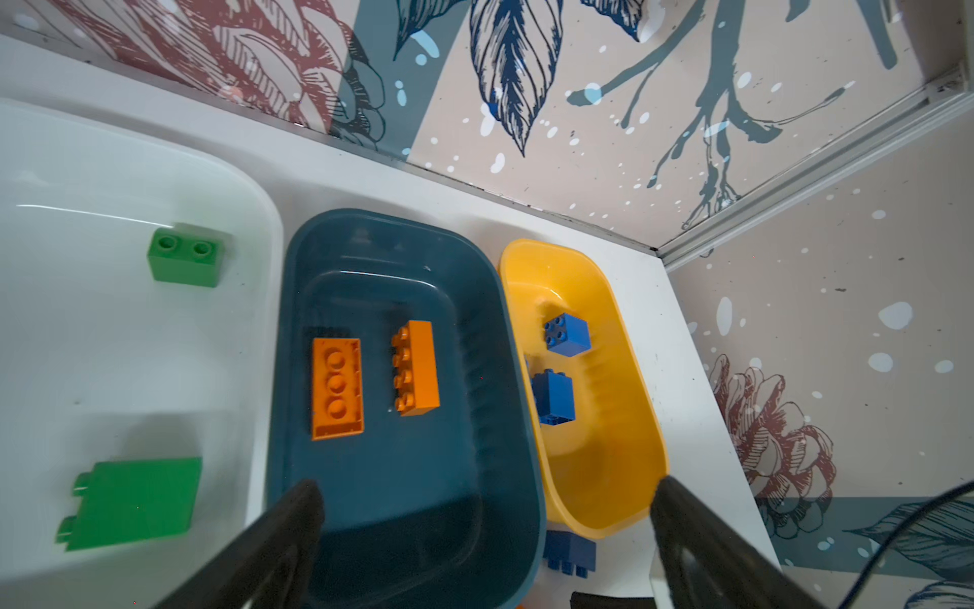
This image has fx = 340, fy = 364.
1. To head to the blue brick near (x=566, y=331), should the green lego near (x=137, y=496) move down or up in the image?
up
2. So if the orange brick near (x=336, y=364) were to go to where the blue brick near (x=566, y=331) is, what's that move in the camera's left/right, up/down and forward/back? (in inches)
7.7 right, 0.4 up, 4.9 forward
3. Holding the gripper in place, would the small green brick near (x=184, y=257) need a rightward shift to come in line with it? Reply YES or NO.
YES
4. Seen in this image, does the gripper lie right or left of the green lego near (x=137, y=496)?
right
5. On the screen, to get to the blue brick near (x=566, y=331), which vertical direction does the yellow tub near (x=603, y=453) need to take?
up
6. When the orange brick near (x=336, y=364) is moved to the small green brick near (x=184, y=257), is the motion up or down in the image?
up
